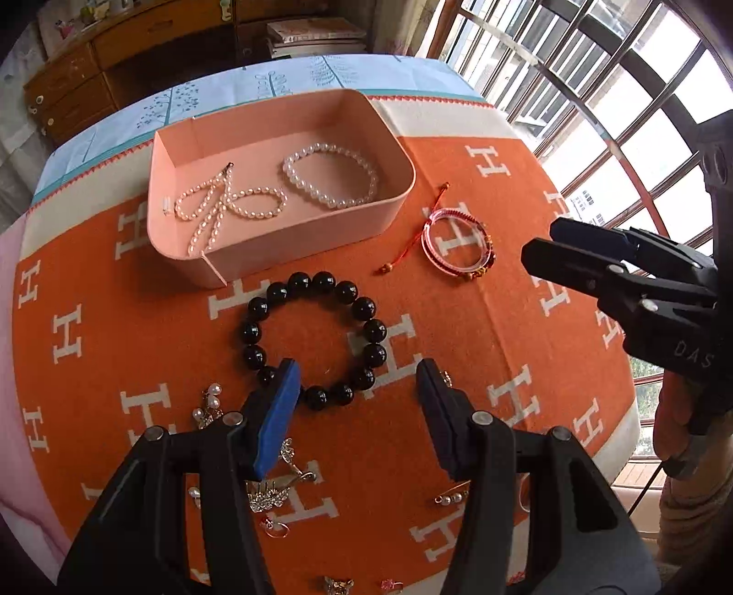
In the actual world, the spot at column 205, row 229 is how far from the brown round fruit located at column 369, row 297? There isn't a brown round fruit in this view.
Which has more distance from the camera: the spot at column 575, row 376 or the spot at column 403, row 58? The spot at column 403, row 58
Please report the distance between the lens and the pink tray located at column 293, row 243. Roughly 16.4 cm
